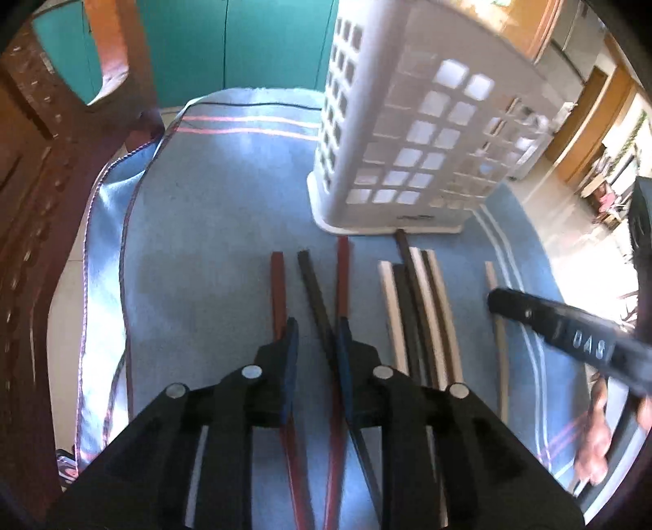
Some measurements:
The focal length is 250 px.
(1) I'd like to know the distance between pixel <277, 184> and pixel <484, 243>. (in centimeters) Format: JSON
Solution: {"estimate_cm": 17.3}
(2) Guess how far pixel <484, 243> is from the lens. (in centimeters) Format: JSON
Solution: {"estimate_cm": 17.7}
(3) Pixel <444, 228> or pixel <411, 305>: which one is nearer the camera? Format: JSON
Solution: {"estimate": "pixel <411, 305>"}
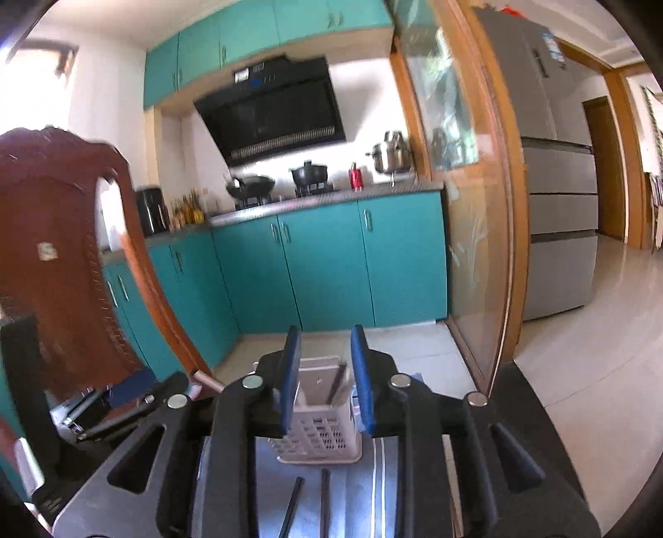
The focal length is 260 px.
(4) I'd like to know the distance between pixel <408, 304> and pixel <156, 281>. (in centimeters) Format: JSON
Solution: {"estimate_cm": 121.1}
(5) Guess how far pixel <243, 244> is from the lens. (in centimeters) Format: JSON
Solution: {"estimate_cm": 134.0}
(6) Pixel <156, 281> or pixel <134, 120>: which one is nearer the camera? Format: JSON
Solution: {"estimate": "pixel <156, 281>"}
